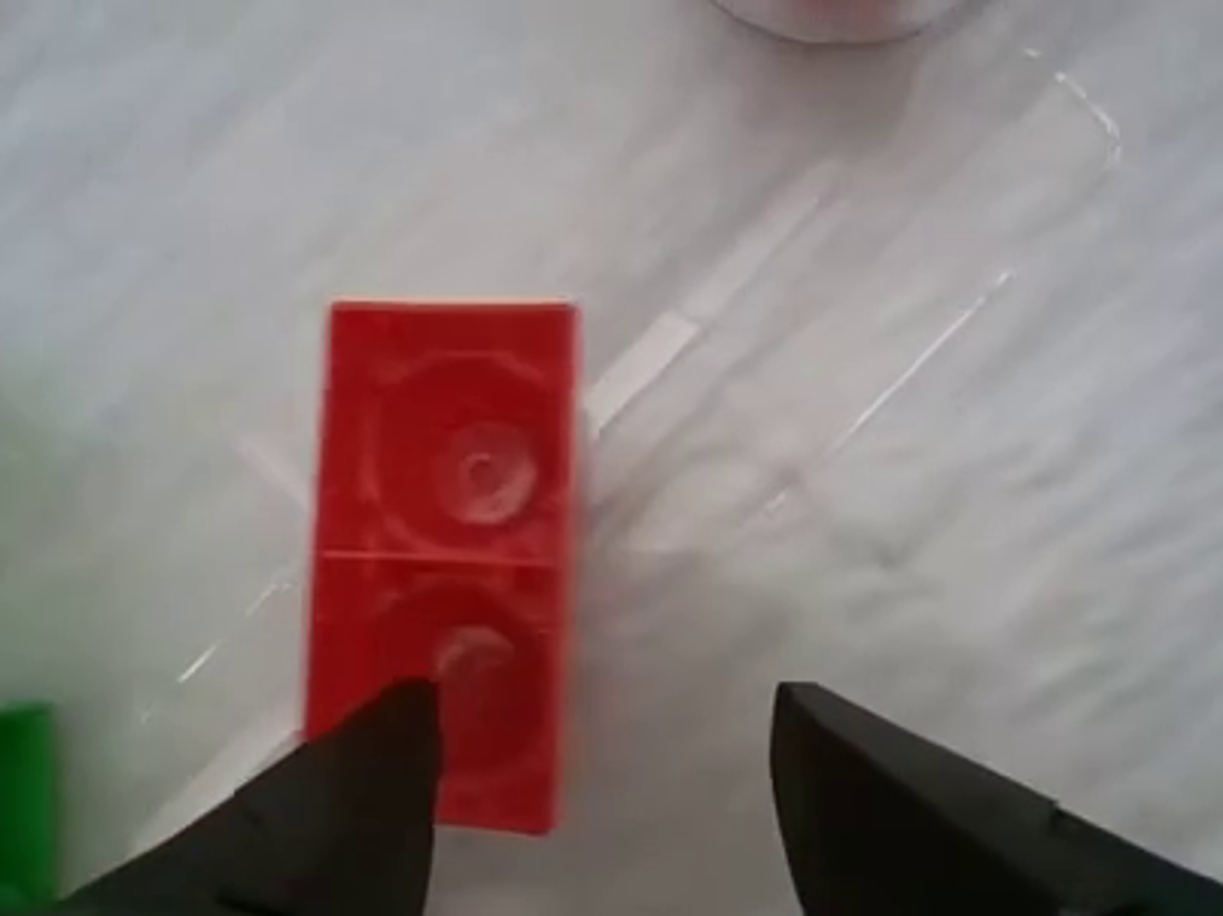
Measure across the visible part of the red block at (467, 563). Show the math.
True size ≈ 2.9 cm
Edge pixels: (310, 555), (569, 569)
Size in the image = √((569 - 310)² + (569 - 555)²) = 259 px
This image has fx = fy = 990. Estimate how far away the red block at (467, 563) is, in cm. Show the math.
Distance = focal length · true size / size in the image = 990 · 2.9 / 259 = 11.1 cm
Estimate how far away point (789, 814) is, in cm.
9.5
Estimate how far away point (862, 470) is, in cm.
14.1
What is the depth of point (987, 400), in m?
0.140
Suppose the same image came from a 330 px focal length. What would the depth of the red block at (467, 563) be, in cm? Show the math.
Distance = focal length · true size / size in the image = 330 · 2.9 / 259 = 3.7 cm
